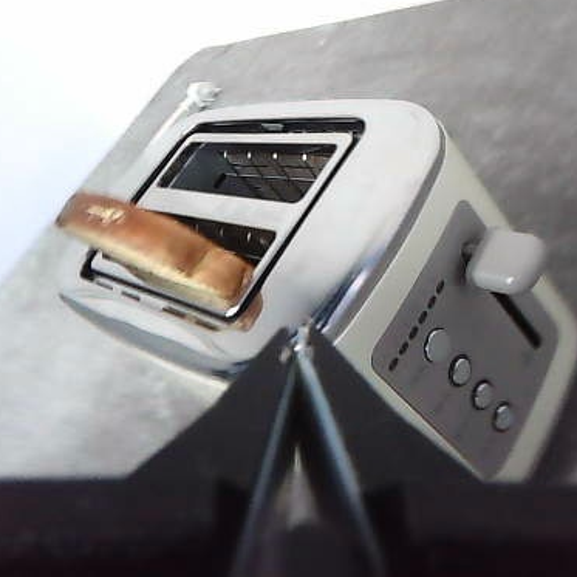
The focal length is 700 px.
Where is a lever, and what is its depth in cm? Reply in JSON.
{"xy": [508, 262], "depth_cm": 27.9}
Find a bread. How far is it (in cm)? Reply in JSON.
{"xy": [167, 254], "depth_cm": 29.1}
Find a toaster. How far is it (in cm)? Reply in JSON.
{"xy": [373, 238], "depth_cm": 26.8}
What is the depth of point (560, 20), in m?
0.599
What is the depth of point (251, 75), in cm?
93.3
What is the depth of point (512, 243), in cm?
28.4
